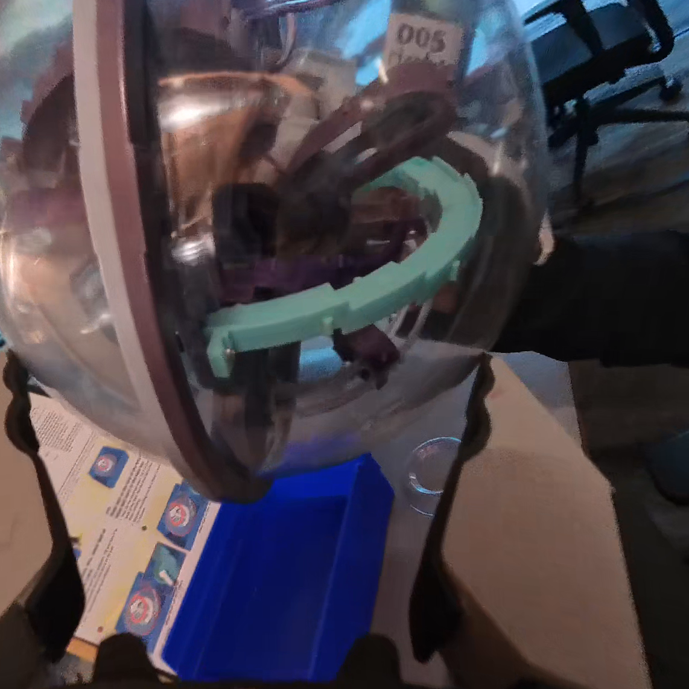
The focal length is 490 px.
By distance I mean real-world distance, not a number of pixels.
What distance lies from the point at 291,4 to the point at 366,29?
0.015 meters

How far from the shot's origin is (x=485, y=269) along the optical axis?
114 mm

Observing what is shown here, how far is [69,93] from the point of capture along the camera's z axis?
0.273 feet

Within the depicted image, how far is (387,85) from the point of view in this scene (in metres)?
0.098

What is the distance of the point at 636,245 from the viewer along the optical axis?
0.377 m

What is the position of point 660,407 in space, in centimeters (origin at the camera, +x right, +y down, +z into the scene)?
(75.4, 17.0, 138.1)

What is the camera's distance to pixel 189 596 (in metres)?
0.552

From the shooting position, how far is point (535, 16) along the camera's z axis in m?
1.763

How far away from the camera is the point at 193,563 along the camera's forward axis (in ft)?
2.007

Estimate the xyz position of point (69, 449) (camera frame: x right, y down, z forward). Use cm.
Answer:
(-39.6, 15.0, 61.9)

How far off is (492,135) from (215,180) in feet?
0.197

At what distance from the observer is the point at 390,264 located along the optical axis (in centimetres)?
9.5

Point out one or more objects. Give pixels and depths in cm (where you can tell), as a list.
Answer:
- blue bin [280,570]: 63.6 cm
- printed instruction sheet [123,507]: 60.3 cm
- maze ball [236,131]: 8.4 cm
- dark sleeve [612,294]: 36.3 cm
- small clear dome [427,473]

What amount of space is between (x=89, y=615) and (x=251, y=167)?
63.2cm
